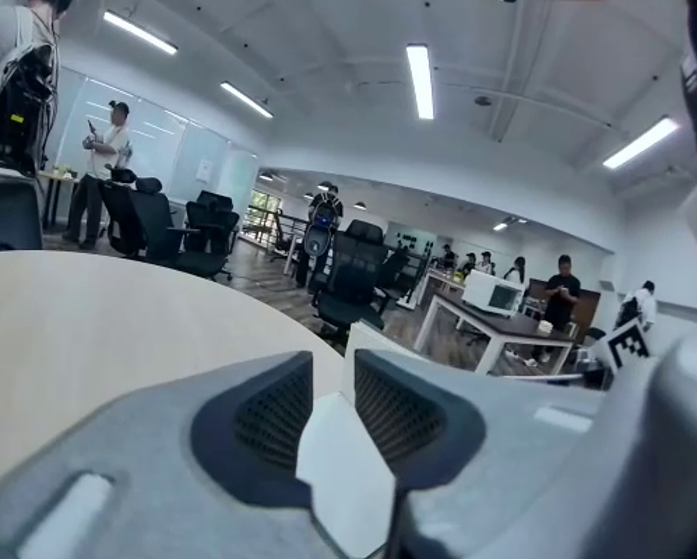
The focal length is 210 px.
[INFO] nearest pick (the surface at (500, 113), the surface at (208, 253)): surface at (208, 253)
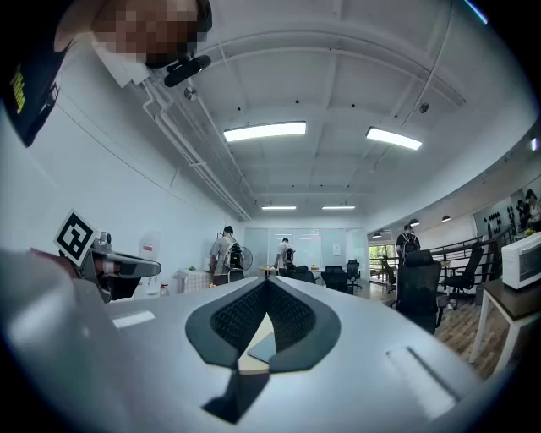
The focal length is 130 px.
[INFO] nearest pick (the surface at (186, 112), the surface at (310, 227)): surface at (186, 112)
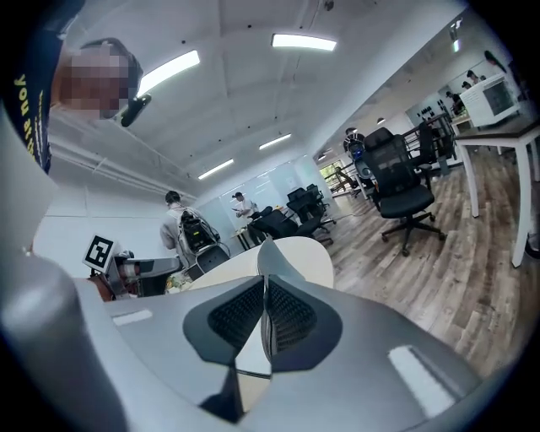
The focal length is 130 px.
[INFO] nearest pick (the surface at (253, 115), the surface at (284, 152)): surface at (253, 115)
